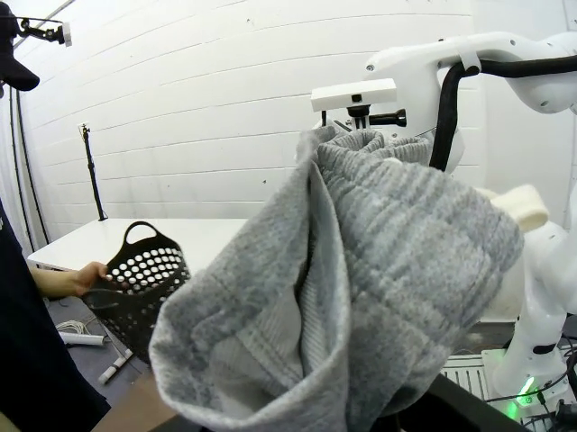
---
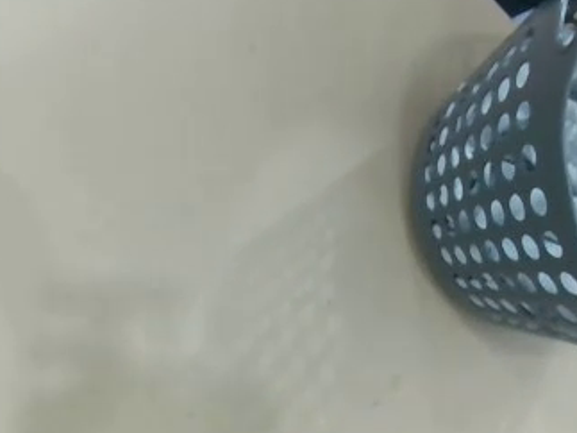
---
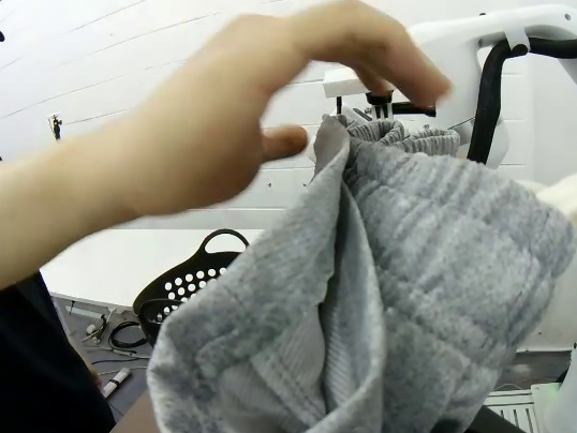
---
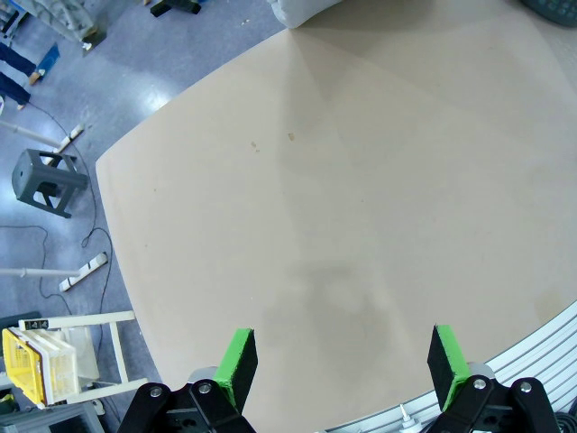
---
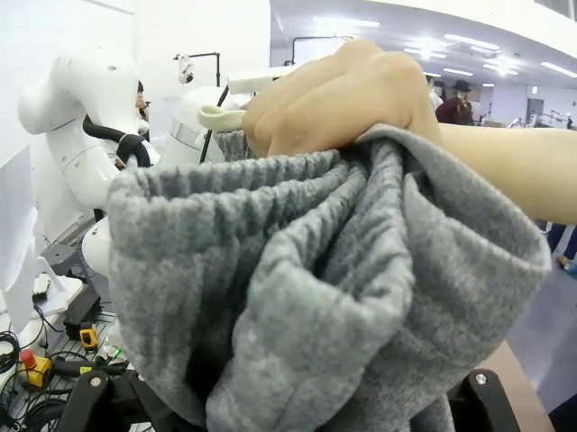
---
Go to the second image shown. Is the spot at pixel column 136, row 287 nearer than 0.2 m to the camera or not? No.
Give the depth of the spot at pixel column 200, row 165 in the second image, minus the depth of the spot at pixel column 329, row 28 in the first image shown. -1.02 m.
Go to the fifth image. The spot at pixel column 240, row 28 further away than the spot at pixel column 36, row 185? Yes.
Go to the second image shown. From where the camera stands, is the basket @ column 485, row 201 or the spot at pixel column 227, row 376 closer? The basket @ column 485, row 201.
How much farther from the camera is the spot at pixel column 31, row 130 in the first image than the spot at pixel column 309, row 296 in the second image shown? 1.81 m.
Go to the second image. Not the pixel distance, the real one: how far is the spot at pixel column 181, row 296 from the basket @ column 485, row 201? Around 0.20 m.
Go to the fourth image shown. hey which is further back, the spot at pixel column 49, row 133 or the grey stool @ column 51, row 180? The spot at pixel column 49, row 133.
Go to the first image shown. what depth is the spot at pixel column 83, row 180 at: Around 2.21 m.
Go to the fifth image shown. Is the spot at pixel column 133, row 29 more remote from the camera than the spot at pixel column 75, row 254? Yes.
